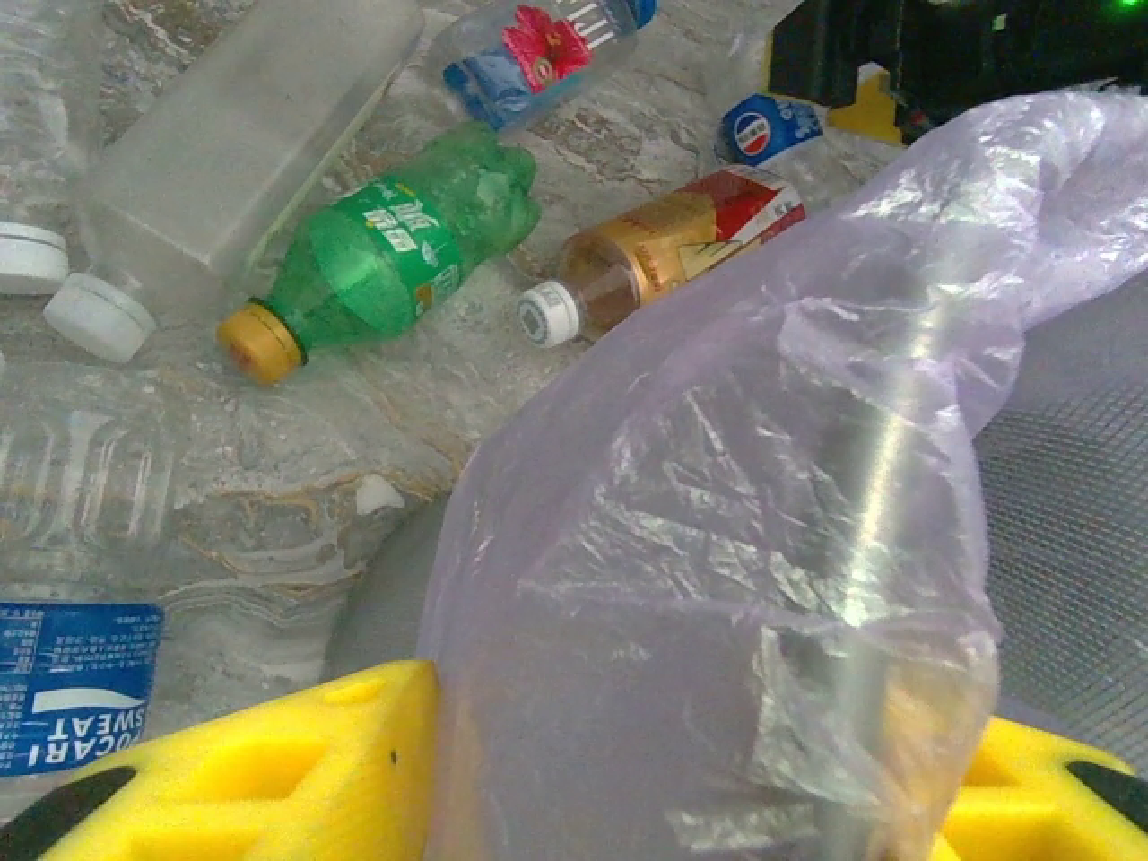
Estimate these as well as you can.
Question: Estimate, in the real 3D scene, the distance from the green bottle at x=381, y=255 to the blue-capped bottle at x=512, y=61. In cm, please. A rough figure will do.
Answer: 14

Question: At what distance from the camera does the orange cap at x=257, y=339 appear, in cm? A rough figure will do.
Answer: 26

Question: Estimate the orange cap at x=257, y=339's real width, not how big it looks in the image. In cm, please. A rough figure will do.
Answer: 3

Question: Is the green bottle at x=381, y=255's width bigger than 13 cm?
Answer: no

Question: Report the point-to-point distance between the white cap at x=90, y=313 and the orange cap at x=257, y=339. In cm, please. A rough figure will do.
Answer: 5

